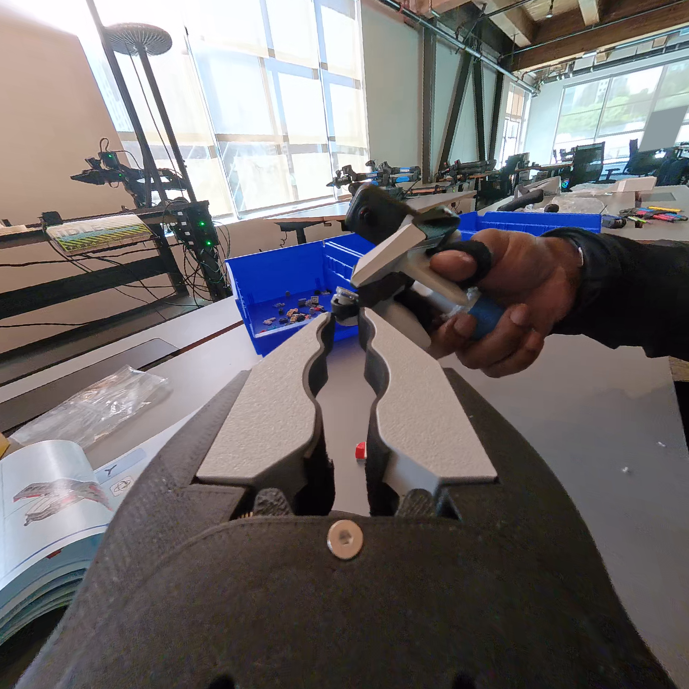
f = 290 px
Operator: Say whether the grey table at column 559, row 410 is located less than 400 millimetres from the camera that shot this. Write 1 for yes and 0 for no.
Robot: 1
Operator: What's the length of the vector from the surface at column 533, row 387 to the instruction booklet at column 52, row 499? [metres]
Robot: 0.416
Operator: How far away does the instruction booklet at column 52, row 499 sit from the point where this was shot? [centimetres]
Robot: 19.0
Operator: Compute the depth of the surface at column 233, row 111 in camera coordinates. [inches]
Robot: 103.5
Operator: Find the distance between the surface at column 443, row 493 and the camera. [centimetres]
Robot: 6.2
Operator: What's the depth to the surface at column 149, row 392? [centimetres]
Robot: 37.7
